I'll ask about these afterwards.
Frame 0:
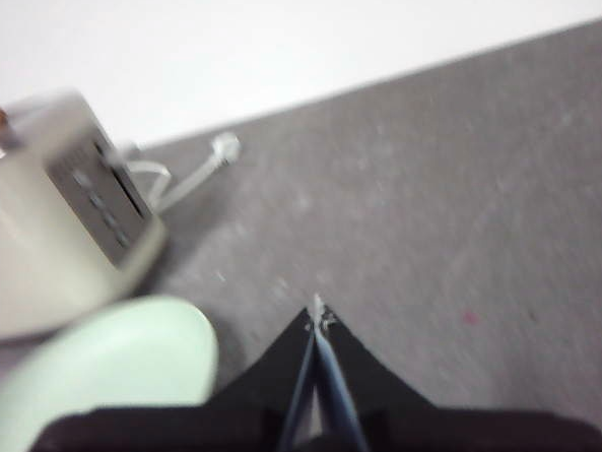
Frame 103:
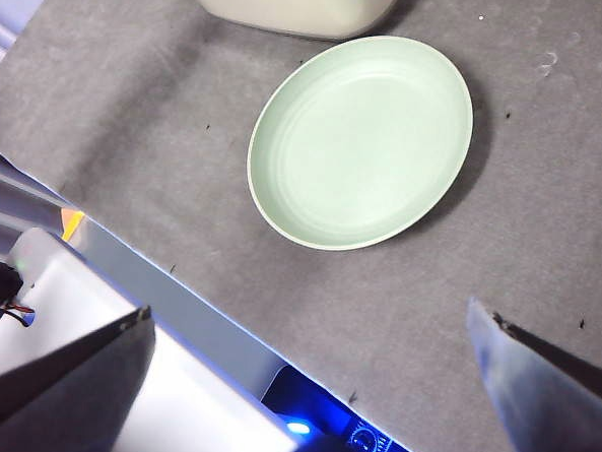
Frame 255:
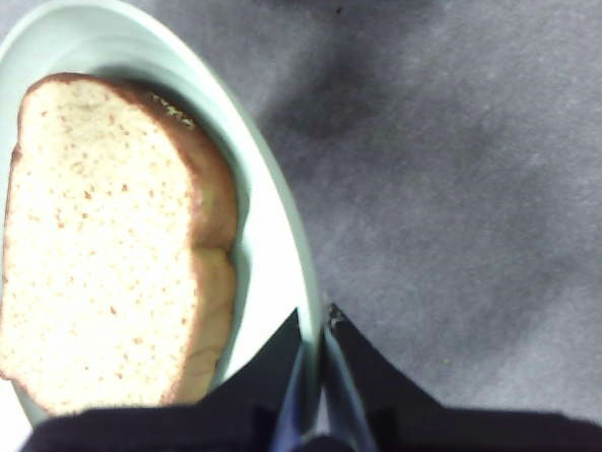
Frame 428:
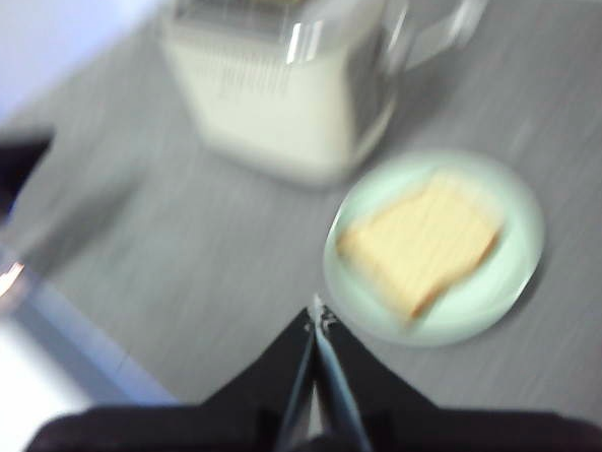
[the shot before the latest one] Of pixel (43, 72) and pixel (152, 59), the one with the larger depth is pixel (43, 72).
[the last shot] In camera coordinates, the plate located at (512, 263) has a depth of 43.0 centimetres.
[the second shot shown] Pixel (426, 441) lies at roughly 30.2 centimetres from the camera.
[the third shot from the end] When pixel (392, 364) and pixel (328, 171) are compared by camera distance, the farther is pixel (328, 171).
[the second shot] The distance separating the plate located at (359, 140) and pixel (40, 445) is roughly 35.1 centimetres.
